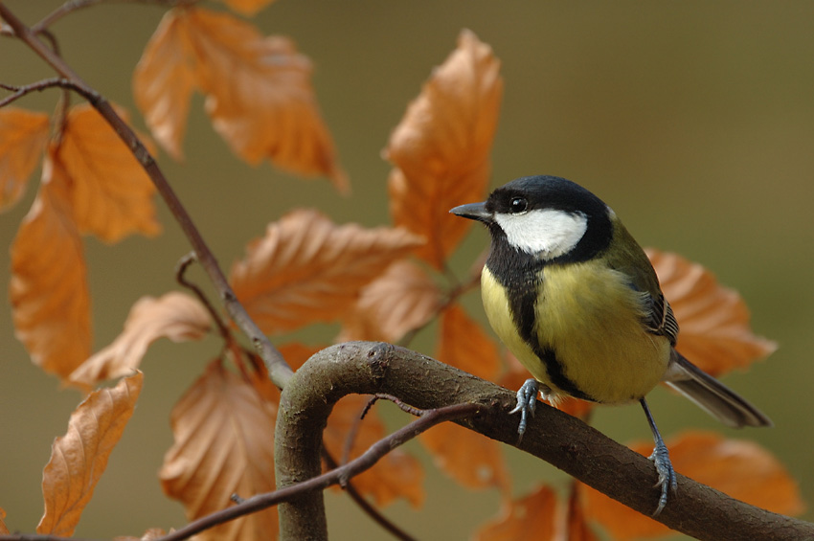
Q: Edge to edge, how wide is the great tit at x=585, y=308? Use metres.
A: roughly 0.055 m
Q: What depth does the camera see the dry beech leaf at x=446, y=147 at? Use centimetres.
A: It's about 30.7 cm away.
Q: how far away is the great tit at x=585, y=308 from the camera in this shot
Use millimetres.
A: The depth is 298 mm.
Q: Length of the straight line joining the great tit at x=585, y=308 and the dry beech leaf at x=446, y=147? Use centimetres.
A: It's about 5.7 cm.
